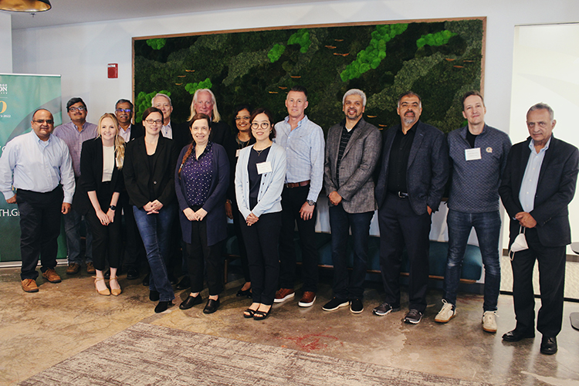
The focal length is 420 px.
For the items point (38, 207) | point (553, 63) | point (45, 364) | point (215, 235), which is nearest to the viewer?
point (45, 364)

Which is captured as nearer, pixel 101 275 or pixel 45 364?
pixel 45 364

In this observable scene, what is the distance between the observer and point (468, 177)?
3.25 meters

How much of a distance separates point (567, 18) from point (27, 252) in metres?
5.61

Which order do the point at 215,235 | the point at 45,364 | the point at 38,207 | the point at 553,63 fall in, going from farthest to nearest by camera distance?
the point at 553,63, the point at 38,207, the point at 215,235, the point at 45,364

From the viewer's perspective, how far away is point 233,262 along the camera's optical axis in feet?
16.0

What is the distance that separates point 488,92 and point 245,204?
2670 millimetres

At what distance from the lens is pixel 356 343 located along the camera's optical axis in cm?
297

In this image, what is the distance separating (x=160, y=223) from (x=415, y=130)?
229 cm

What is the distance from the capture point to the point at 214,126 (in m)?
4.01

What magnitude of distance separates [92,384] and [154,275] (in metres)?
1.27

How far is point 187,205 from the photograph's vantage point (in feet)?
11.2

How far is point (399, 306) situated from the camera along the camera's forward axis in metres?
3.63

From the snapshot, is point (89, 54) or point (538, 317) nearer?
point (538, 317)

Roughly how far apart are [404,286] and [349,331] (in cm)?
137

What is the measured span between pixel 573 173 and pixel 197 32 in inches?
164

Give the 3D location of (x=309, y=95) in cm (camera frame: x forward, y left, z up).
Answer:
(465, -22, 109)

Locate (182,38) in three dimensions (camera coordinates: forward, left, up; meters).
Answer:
(5.09, 1.30, 1.89)

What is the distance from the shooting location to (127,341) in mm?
2943

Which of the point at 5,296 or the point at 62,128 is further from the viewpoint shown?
the point at 62,128

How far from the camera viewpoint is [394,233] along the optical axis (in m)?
3.50

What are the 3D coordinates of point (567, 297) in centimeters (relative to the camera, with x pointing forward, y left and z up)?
(407, -270, -102)

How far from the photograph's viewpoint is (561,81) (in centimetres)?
516
